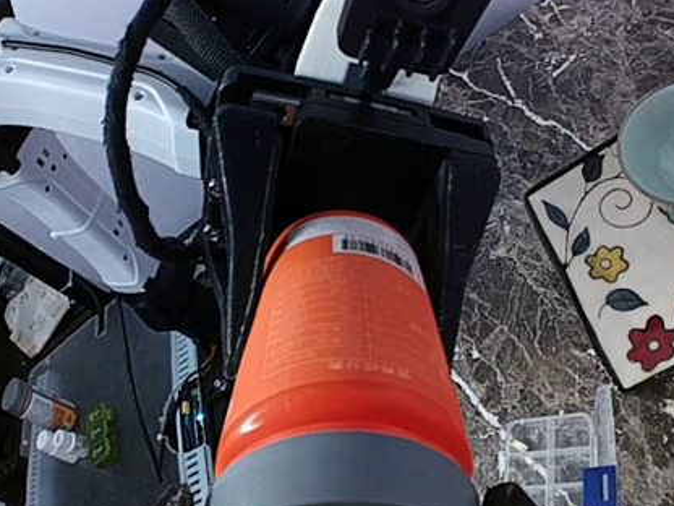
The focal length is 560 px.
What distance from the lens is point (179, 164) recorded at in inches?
12.43

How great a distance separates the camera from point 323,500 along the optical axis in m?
0.071

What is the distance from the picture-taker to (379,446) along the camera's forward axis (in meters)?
0.081

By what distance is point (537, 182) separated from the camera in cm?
49.7

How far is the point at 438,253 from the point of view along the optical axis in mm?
168

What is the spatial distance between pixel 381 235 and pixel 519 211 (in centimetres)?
37.5

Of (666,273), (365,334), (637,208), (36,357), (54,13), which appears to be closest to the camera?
(365,334)

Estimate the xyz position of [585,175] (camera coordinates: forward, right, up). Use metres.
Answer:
(0.452, 0.219, 0.066)

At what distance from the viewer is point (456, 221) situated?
17.0 cm

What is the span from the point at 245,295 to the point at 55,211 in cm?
35.3

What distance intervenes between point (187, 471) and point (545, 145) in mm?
506

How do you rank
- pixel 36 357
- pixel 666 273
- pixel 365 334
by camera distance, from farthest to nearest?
pixel 36 357 > pixel 666 273 > pixel 365 334

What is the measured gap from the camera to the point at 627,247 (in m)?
0.400

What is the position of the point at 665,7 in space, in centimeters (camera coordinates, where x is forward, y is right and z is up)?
(49.8, 36.4, 26.8)

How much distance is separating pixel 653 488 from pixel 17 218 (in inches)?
32.60

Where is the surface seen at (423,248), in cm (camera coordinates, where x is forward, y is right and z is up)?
(17.8, 2.8, 0.1)

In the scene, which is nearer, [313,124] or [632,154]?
[313,124]

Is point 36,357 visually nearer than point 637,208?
No

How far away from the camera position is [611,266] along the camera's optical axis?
0.401 m

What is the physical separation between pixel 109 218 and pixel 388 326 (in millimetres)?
432

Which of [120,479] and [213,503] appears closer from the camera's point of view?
[213,503]

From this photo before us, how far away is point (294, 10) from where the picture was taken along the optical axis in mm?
228

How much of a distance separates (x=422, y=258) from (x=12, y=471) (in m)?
0.890
